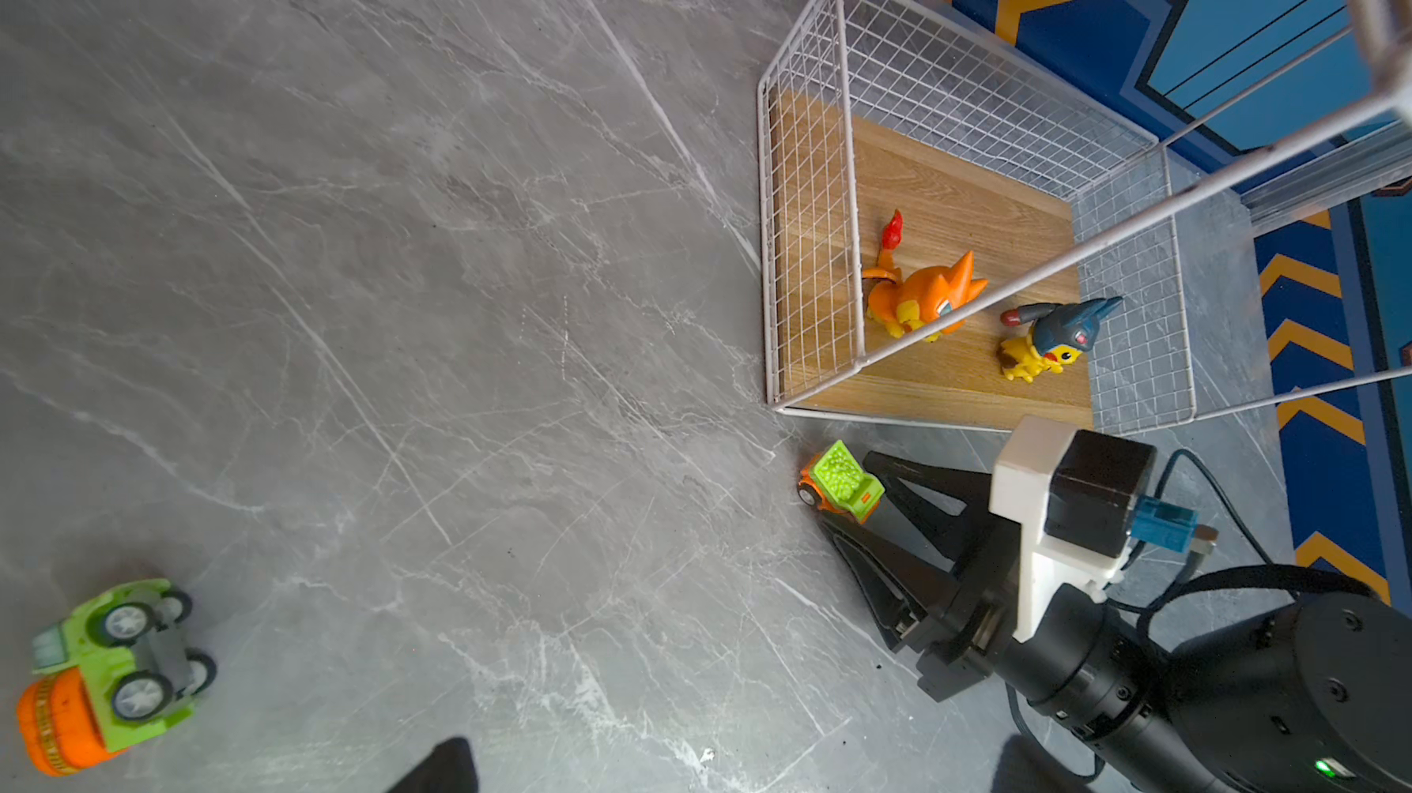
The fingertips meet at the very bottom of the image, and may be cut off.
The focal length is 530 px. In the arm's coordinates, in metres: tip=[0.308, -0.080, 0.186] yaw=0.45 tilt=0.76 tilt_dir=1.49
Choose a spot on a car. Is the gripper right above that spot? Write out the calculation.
Car: at (118, 666)
Where the gripper would land: (571, 644)
Offset right in the picture ≈ -0.141 m
Offset up in the picture ≈ 0.006 m (measured in the arm's xy plane; from this camera angle, the point appears below the landing spot)
Picture right, in the arm's axes = (cos(yaw), sin(yaw)) = (cos(0.45), sin(0.45)) = (0.900, 0.435)
Picture up, in the arm's axes = (-sin(yaw), cos(yaw)) = (-0.435, 0.900)
Move = offset right × picture right + offset up × picture up = -0.141 × (0.900, 0.435) + 0.006 × (-0.435, 0.900) = (-0.130, -0.056) m
Target = tip + move = (0.308, -0.080) + (-0.130, -0.056) = (0.178, -0.136) m
Distance to move = √((-0.130)² + (-0.056)²) = 0.142 m
Lined up (within 0.02 m)? 0.142 ≥ 0.02, so no
